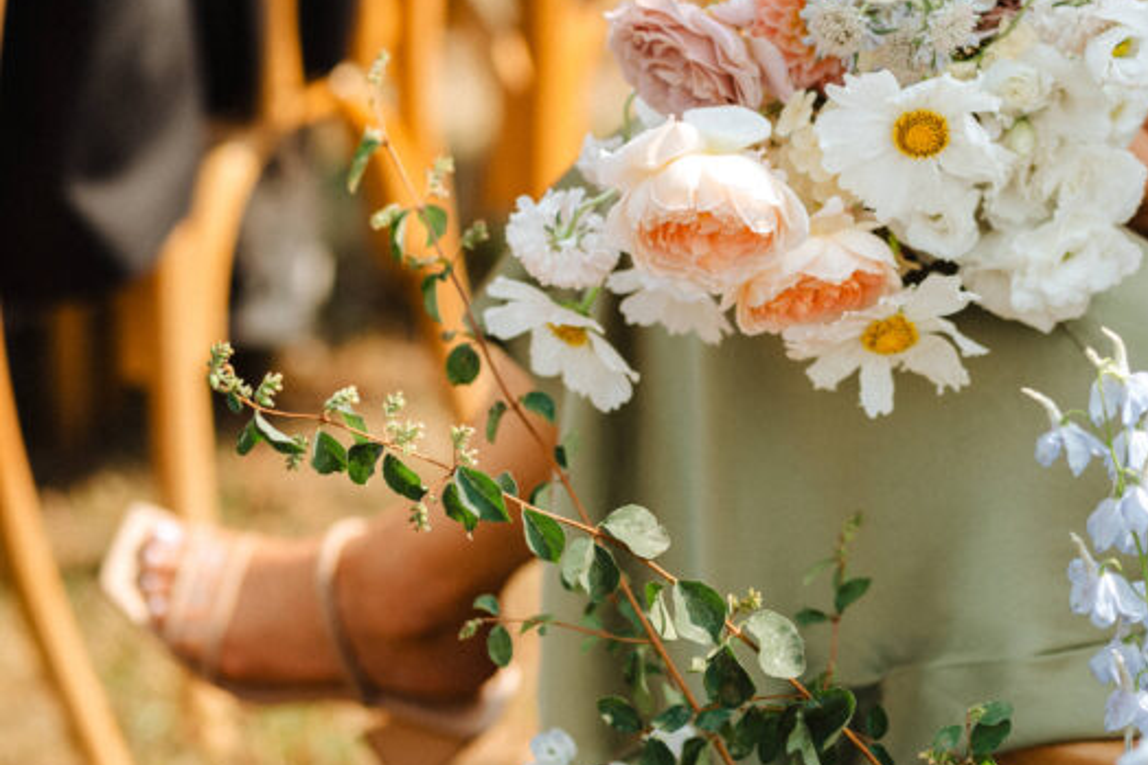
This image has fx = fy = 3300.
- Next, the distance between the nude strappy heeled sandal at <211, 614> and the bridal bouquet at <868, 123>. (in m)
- 0.55 m.
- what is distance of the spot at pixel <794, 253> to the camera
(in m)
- 1.31 m.
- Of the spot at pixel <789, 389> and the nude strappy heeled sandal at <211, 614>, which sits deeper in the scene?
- The nude strappy heeled sandal at <211, 614>.
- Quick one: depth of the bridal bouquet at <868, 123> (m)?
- 1.31 m.
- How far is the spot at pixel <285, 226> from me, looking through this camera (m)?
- 2.53 m.
